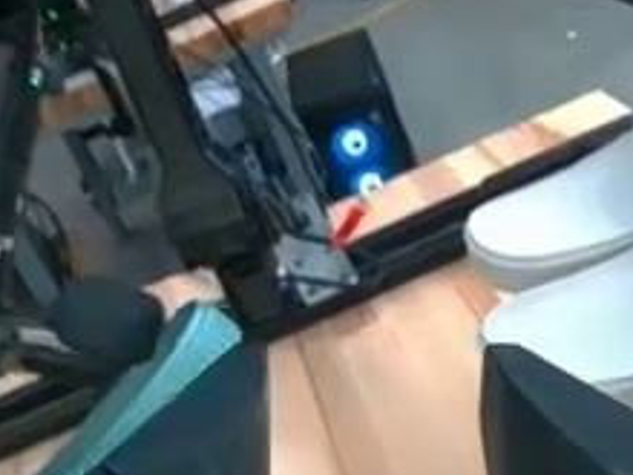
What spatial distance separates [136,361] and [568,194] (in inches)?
10.31

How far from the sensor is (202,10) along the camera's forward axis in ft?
5.903

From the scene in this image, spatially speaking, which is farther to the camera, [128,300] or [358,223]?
[358,223]

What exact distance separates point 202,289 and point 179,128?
0.249 m

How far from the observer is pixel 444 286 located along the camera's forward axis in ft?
2.630

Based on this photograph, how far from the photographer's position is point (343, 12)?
13.729 ft

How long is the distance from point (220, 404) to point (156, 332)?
317mm

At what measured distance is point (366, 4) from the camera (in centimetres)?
421.1

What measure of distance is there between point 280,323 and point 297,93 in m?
1.524

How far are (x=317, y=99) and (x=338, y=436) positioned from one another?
1.591 meters

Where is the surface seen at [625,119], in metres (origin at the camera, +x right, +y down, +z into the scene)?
(0.293, -0.112, 0.887)

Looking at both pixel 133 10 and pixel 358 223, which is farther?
pixel 358 223

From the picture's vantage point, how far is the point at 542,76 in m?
3.012

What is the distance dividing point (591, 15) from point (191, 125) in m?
2.866

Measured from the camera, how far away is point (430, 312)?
777mm

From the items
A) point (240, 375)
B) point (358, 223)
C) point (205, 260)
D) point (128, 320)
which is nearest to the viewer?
point (240, 375)

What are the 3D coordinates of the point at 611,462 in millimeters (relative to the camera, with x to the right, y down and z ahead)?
(24, 18, 76)

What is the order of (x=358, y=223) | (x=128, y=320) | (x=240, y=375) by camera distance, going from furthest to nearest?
(x=358, y=223), (x=128, y=320), (x=240, y=375)

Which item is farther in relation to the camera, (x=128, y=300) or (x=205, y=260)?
(x=205, y=260)

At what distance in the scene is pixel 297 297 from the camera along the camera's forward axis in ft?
2.692

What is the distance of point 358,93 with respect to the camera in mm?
2193

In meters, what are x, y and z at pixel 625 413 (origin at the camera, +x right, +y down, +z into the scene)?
(0.028, 0.016, 0.086)

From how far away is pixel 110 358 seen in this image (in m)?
0.395
